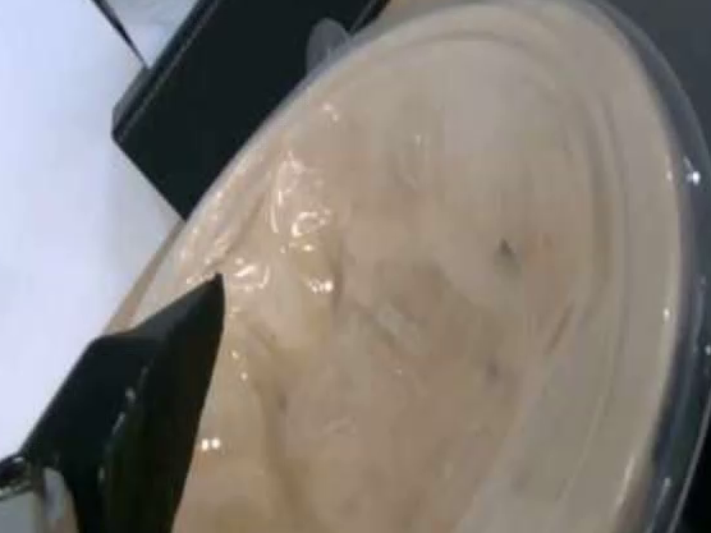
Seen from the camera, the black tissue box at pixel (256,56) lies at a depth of 43.5 cm.
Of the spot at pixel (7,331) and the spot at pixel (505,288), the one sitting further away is the spot at pixel (7,331).
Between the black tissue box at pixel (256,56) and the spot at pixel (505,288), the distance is 31.7 cm.
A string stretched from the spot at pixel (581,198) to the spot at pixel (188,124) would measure 33.8 cm.
